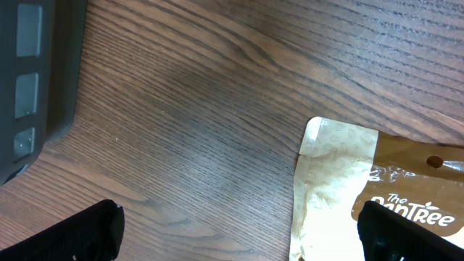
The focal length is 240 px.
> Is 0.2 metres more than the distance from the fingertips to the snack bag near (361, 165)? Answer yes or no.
yes
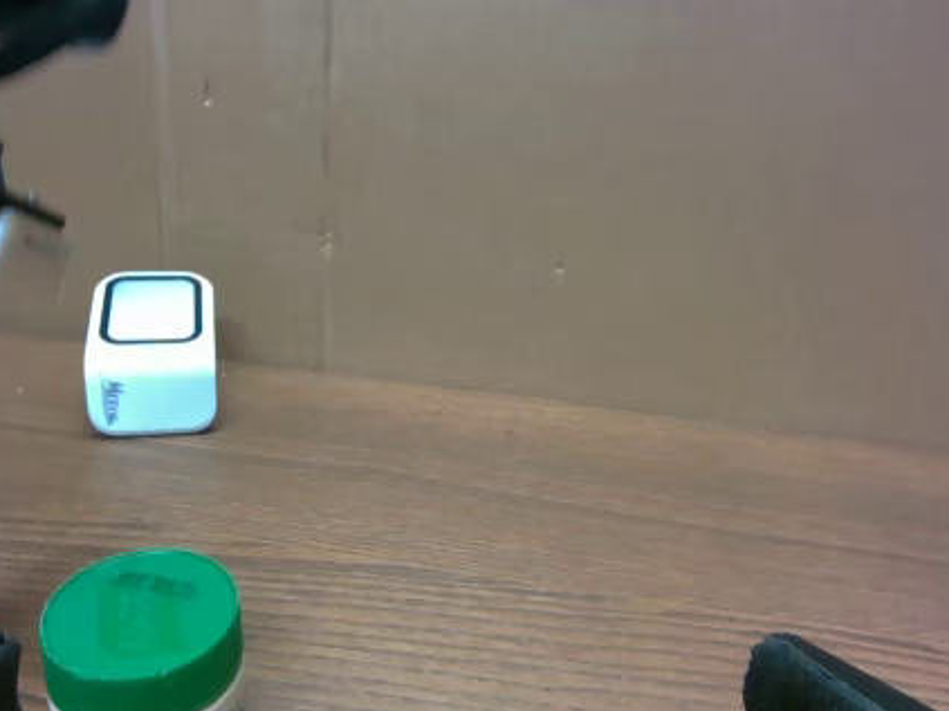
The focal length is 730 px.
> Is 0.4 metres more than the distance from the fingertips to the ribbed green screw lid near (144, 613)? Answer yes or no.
yes
